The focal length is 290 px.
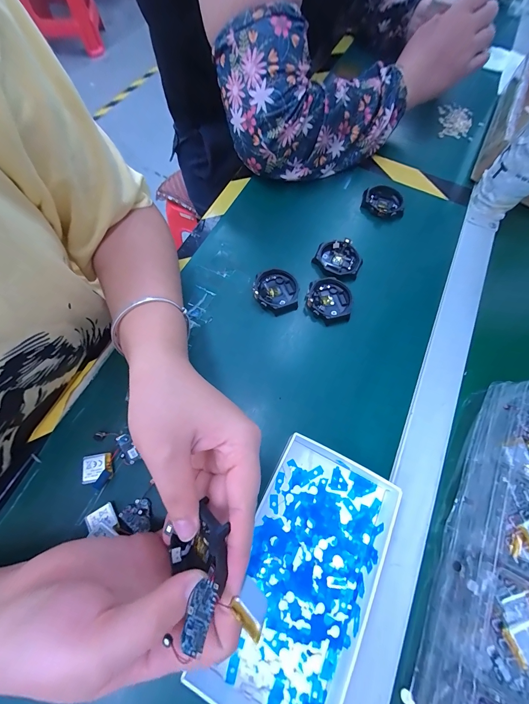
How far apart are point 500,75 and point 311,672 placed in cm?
91.0

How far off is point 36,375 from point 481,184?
0.541 meters

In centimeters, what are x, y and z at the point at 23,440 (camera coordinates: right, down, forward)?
(-21.1, 7.8, 25.2)

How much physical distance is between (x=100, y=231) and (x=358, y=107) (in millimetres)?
353

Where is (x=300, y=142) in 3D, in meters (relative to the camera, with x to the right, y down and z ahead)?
(0.043, -0.256, 0.356)

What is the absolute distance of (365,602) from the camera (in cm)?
21.4

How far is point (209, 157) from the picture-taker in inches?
22.39

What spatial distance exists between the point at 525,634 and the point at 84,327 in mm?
403

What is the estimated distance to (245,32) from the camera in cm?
29.8

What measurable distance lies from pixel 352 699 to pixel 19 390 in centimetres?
33.2

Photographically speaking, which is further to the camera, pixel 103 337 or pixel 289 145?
pixel 289 145

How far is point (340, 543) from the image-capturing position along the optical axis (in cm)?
23.9

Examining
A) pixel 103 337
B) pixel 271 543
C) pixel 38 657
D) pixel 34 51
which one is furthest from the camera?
pixel 103 337

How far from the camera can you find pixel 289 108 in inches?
12.89

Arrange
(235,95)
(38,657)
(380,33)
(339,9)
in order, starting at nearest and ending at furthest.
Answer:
1. (38,657)
2. (235,95)
3. (380,33)
4. (339,9)

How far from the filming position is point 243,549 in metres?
0.155

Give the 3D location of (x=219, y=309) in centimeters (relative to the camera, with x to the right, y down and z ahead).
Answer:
(-4.9, -4.7, 31.6)

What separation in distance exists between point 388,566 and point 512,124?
1.801ft

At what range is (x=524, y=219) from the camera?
0.425 meters

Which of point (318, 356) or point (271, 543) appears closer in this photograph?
point (271, 543)

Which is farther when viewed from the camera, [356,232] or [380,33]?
[380,33]

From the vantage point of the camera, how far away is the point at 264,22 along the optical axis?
295 mm

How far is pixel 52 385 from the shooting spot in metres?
0.252
